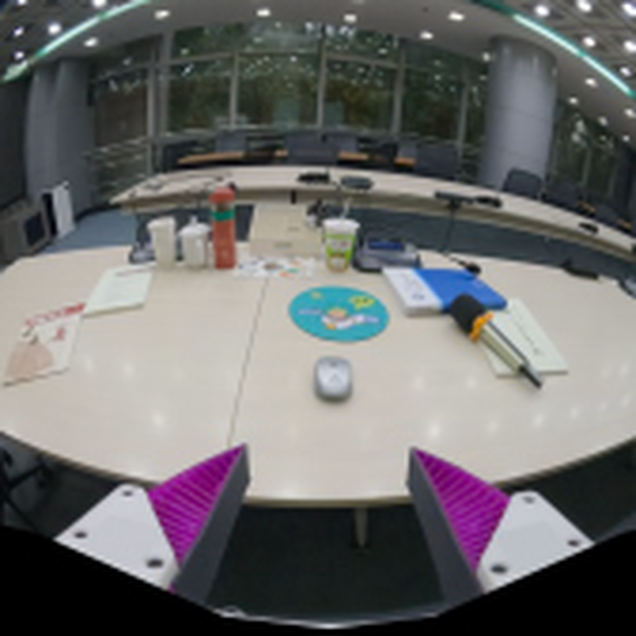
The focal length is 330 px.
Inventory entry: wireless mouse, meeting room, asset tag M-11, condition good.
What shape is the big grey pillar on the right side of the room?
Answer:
Cylindrical
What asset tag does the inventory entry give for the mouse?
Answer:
M-11
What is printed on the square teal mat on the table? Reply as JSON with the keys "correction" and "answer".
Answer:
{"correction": "The teal mat is round, not square.", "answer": "a cartoon-like picture"}
Which is the far one, the point at (384,183) or the spot @ (225,244)?
Answer:
point at (384,183)
Give the depth of the light wooden table @ (172,380) relative to the camera. Report lengths in mm. Leave out the unit.
Answer:
539
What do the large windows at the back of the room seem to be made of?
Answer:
They seem to be made of glass panes set in frames.
I'm checking: the small grey mouse @ (331,380) further than 1100 millimetres from the camera?
Answer:
no
